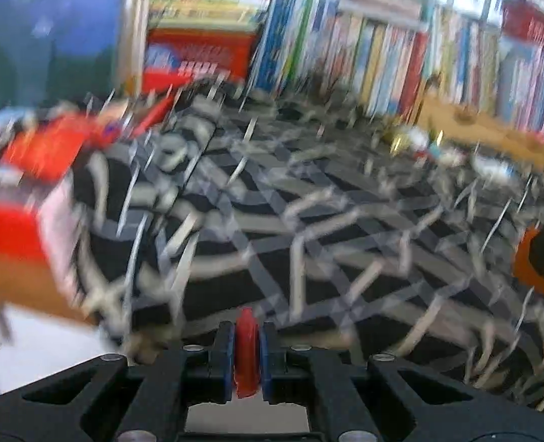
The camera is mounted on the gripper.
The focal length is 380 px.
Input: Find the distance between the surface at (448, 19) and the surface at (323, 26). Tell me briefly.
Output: Taking depth into account, the surface at (448, 19) and the surface at (323, 26) are 0.307 m apart.
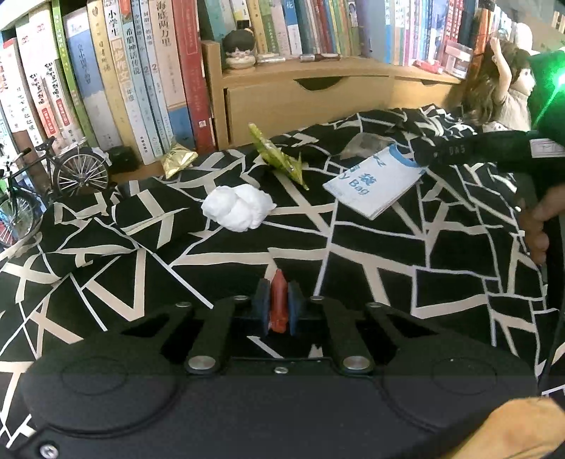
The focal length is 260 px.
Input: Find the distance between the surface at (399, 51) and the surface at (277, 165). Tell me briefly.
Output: Taking depth into account, the surface at (399, 51) and the surface at (277, 165) are 0.288 m apart.
